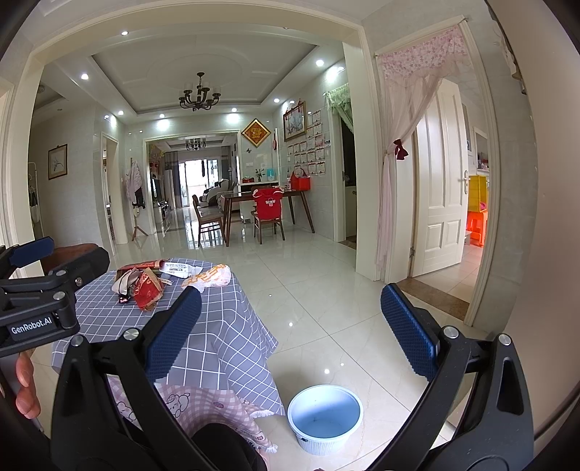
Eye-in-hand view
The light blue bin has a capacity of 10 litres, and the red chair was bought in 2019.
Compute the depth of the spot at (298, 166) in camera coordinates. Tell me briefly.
The camera is 3.77 meters from the spot at (298, 166).
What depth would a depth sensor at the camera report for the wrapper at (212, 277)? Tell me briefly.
Somewhere near 0.50 meters.
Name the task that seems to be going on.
Possibly clearing packets off a table
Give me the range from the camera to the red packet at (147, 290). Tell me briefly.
The depth is 0.41 meters.
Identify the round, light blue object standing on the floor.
It is an open plastic bin or bucket.
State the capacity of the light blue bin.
10 litres
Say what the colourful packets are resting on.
A table with a checked cloth
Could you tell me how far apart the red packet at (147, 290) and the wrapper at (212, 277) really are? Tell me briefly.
Roughly 0.16 meters.
